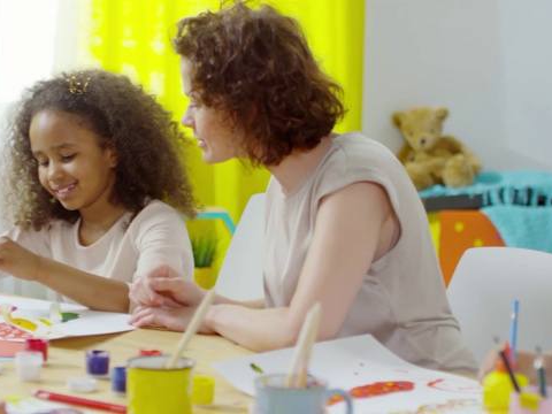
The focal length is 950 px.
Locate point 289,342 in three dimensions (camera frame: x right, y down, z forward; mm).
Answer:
(17, 172, 1211)

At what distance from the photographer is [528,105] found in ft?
11.8

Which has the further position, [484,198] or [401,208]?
[484,198]

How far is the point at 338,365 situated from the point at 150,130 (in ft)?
3.03

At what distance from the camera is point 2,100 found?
2.63 m

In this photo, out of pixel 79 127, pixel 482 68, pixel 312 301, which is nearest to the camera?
pixel 312 301

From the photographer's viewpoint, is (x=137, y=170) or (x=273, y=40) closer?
(x=273, y=40)

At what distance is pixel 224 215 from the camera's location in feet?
9.14

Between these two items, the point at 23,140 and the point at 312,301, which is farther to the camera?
the point at 23,140

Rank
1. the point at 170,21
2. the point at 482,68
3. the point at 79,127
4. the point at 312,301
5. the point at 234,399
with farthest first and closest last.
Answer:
the point at 482,68 → the point at 170,21 → the point at 79,127 → the point at 312,301 → the point at 234,399

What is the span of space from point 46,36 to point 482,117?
5.67 ft

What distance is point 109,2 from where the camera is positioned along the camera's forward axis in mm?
2803

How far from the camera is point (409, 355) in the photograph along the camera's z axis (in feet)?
4.35

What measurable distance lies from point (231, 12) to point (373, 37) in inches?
88.9

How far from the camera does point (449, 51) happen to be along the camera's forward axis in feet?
11.9

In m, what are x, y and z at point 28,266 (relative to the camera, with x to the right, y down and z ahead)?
(-0.41, 0.10, 1.57)

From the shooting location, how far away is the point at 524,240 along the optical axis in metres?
3.00

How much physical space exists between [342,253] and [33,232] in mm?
894

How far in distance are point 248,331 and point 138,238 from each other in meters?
0.58

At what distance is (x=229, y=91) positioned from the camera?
4.47ft

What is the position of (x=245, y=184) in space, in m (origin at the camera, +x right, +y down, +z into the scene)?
(-0.10, -0.07, 3.12)

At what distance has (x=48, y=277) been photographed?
1576 mm

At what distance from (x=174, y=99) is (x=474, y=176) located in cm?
109
